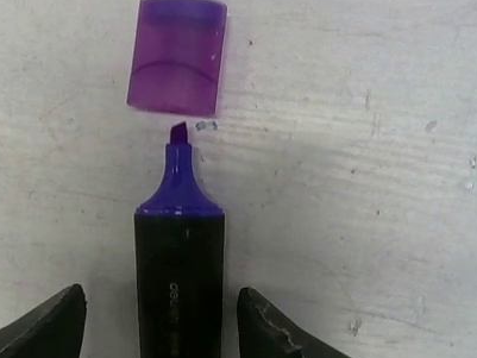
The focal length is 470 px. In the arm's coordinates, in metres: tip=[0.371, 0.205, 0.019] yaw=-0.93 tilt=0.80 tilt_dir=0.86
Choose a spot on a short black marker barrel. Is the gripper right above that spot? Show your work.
Short black marker barrel: at (180, 324)
Going straight down, the gripper lands at: (160, 300)
Error right in the image ≈ 0.008 m
Error up in the image ≈ -0.004 m
Image right, in the arm's axes = (cos(yaw), sin(yaw)) = (cos(-0.93), sin(-0.93)) = (0.598, -0.802)
Image up, in the arm's axes = (-sin(yaw), cos(yaw)) = (0.802, 0.598)
Move = error right · image right + error up · image up = 0.008 · (0.598, -0.802) + (-0.004) · (0.802, 0.598) = (0.002, -0.009) m
New position = tip + move = (0.371, 0.205) + (0.002, -0.009) = (0.373, 0.196) m
Length of the move = √(0.002² + (-0.009)²) = 0.009 m
Lined up (within 0.02 m)? 0.009 < 0.02, so yes
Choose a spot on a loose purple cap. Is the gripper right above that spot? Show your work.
Loose purple cap: at (176, 54)
Going straight down, the gripper lands at: (160, 300)
Error right in the image ≈ 0.006 m
Error up in the image ≈ 0.073 m
Image right, in the arm's axes = (cos(yaw), sin(yaw)) = (cos(-0.93), sin(-0.93)) = (0.598, -0.802)
Image up, in the arm's axes = (-sin(yaw), cos(yaw)) = (0.802, 0.598)
Move = error right · image right + error up · image up = 0.006 · (0.598, -0.802) + 0.073 · (0.802, 0.598) = (0.062, 0.039) m
New position = tip + move = (0.371, 0.205) + (0.062, 0.039) = (0.433, 0.244) m
Length of the move = √(0.062² + 0.039²) = 0.073 m
Lined up (within 0.02 m)? 0.073 ≥ 0.02, so no
